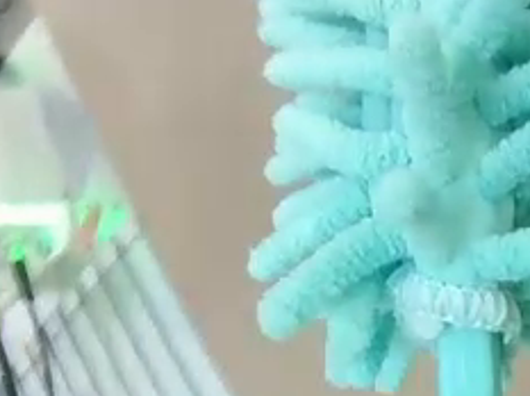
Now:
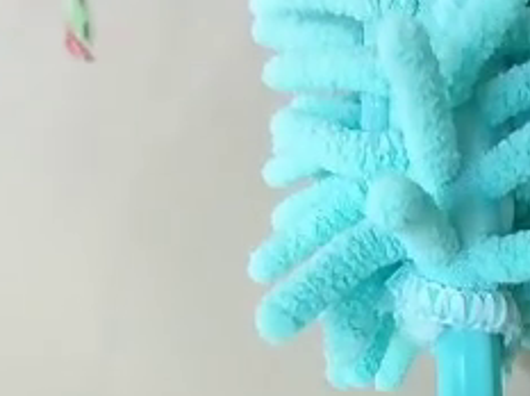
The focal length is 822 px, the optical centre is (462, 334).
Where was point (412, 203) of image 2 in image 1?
moved
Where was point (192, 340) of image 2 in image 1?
out of view
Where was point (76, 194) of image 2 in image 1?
out of view
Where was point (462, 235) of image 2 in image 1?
moved
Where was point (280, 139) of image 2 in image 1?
moved
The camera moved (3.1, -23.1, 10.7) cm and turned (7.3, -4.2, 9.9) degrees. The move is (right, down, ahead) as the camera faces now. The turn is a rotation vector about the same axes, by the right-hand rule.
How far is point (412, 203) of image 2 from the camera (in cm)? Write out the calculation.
Same point in image 1: it moved, so can't triangulate
Depth by eye ~ 10.8 cm
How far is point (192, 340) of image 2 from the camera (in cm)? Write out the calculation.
Same point in image 1: out of view, so can't triangulate
Depth by eye ~ 27.4 cm
